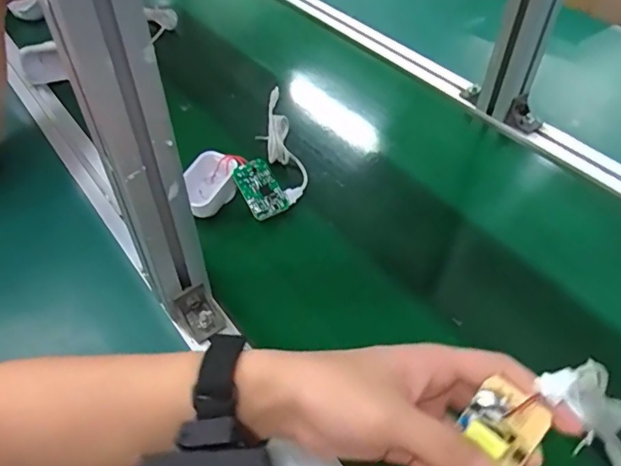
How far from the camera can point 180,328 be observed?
1.395 feet

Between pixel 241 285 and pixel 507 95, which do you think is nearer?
pixel 241 285

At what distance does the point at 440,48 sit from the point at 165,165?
42.99 inches

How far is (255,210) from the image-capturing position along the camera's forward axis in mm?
497

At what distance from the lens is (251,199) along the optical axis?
0.500m

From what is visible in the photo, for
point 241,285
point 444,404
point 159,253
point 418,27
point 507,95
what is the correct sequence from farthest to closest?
point 418,27 > point 507,95 > point 241,285 > point 159,253 > point 444,404

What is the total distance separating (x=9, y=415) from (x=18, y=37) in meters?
0.551

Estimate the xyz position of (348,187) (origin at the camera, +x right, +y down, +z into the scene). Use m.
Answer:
(0.042, -0.051, 0.566)

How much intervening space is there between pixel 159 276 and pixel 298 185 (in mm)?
200

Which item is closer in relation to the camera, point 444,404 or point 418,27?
point 444,404

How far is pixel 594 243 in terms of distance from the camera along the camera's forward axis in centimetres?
74.2

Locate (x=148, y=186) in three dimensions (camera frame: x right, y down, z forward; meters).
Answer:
(-0.105, -0.030, 0.324)

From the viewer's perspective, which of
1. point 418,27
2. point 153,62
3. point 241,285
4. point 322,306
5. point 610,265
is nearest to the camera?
point 153,62

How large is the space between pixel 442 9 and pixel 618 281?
28.13 inches

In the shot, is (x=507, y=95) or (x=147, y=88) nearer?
(x=147, y=88)

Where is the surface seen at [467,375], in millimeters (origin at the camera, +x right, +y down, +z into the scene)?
(88, 81, 290)

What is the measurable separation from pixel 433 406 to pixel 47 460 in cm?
23.2

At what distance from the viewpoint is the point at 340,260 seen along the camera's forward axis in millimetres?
547

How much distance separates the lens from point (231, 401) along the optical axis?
0.289 m

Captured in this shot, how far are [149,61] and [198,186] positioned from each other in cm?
27.4

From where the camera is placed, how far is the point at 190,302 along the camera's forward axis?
0.416m

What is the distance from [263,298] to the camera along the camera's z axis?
495 millimetres

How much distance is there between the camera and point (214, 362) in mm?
299
